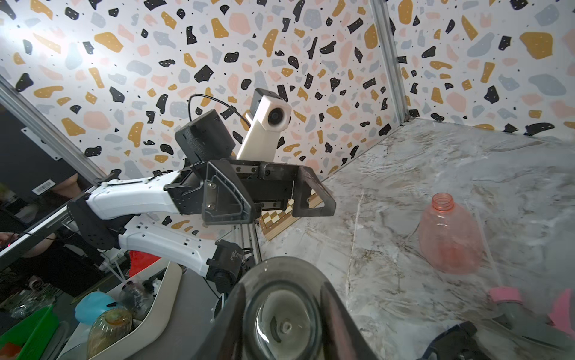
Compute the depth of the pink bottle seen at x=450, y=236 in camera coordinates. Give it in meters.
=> 0.319 meters
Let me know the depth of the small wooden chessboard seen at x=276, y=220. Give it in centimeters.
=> 65.8 centimeters
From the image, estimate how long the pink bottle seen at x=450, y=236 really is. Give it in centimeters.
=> 13.9 centimeters
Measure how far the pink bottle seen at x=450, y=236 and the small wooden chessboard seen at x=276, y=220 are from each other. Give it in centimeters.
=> 44.6 centimeters
